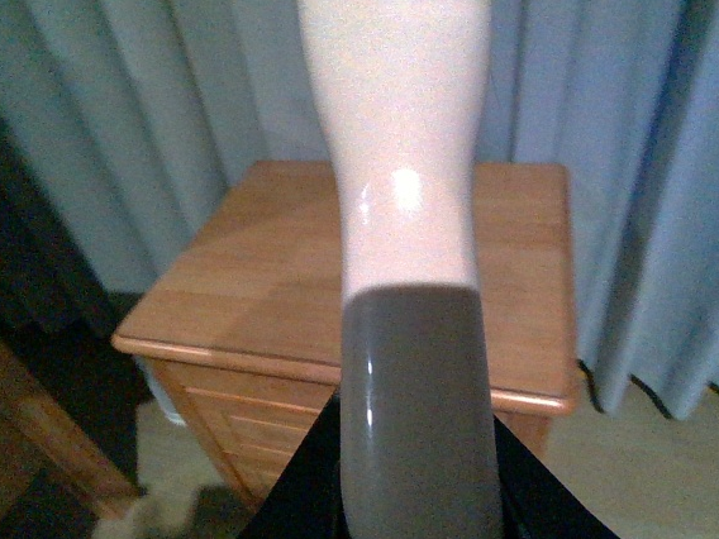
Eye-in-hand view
So is the pink handle at (401, 144) further from the camera than 0.14 m, would you say? Return a boolean.
False
Point (390, 270) vs point (287, 352), which is nearer the lens? Tell me briefly.
Depth-wise, of point (390, 270) and point (287, 352), the nearer is point (390, 270).
distance camera point (453, 263)
Give it in meters. Tell me briefly.
Point (453, 263) sits 0.083 m from the camera.
Which of point (466, 170) and point (142, 18) is the camera farther from? Tell me briefly.
As for point (466, 170) and point (142, 18), the farther away is point (142, 18).
